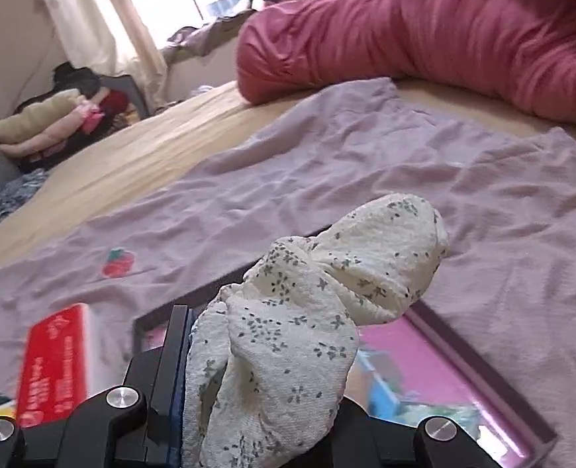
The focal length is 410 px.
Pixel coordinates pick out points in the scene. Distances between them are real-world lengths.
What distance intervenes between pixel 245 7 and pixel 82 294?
9.891ft

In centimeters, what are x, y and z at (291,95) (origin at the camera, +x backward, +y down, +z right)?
(-113.7, -39.8, 1.8)

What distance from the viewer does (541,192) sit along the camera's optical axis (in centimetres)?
35.9

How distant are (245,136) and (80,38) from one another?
2.191 metres

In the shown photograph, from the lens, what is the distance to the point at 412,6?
683 mm

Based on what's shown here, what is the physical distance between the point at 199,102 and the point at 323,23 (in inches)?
30.92

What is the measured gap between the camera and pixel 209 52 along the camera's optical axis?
2.786 meters

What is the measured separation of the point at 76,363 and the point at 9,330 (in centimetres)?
36.5

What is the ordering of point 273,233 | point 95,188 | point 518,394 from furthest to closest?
point 95,188
point 273,233
point 518,394

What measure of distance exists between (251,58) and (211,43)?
195.2 centimetres

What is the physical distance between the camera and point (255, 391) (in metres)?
0.076

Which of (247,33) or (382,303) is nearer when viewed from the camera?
(382,303)

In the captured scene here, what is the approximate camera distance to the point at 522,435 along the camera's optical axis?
196mm

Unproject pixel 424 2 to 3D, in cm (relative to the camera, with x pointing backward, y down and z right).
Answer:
(-64.7, -42.2, 27.3)

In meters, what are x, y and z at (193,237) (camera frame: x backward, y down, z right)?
(-0.569, 0.006, -0.133)

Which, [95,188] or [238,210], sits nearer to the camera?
[238,210]

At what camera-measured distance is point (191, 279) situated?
18.74 inches

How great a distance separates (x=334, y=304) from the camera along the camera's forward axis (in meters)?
0.085

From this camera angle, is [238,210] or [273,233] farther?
[238,210]

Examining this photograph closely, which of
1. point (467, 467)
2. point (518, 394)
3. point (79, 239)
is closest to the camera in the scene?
point (467, 467)

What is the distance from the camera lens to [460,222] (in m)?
0.377

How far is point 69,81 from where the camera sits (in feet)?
7.624

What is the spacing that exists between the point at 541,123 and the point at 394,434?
602 millimetres
